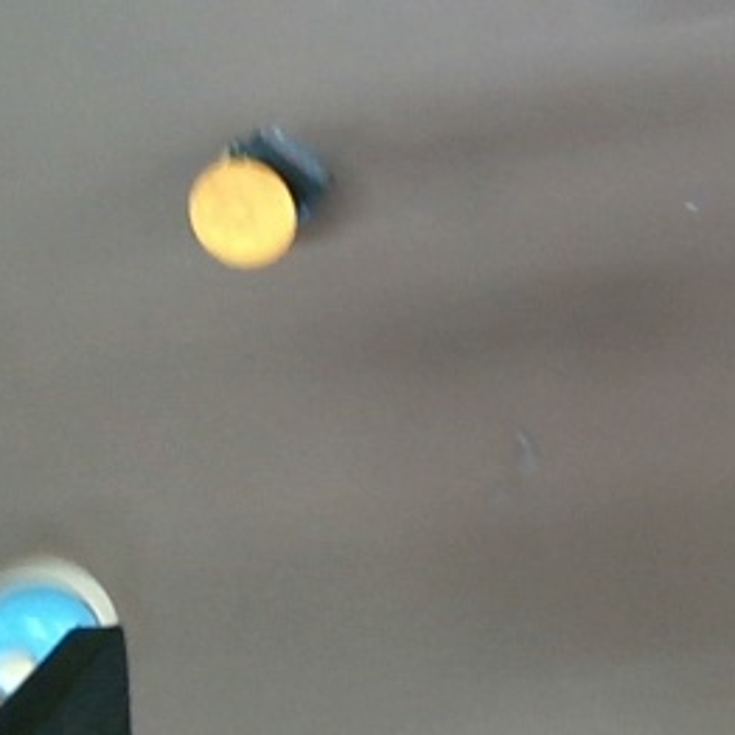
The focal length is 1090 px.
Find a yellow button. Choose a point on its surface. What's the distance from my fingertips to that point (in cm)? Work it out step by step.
Where the fingertips would meet: at (457, 663), depth: about 16.4 cm
Yellow button: at (245, 208), depth: about 40.2 cm
Ahead = object depth - fingertip depth = 40.2 - 16.4 = 23.8 cm
Right of the fingertips: about -9.4 cm
Down from the fingertips: about -8.2 cm
Straight-line distance = sqrt(ahead^2 + right^2 + down^2) = sqrt(23.8^2 + (-9.4)^2 + (-8.2)^2) = 26.9 cm
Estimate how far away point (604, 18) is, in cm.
46.0
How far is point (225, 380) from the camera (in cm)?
50.4
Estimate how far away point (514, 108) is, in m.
0.470
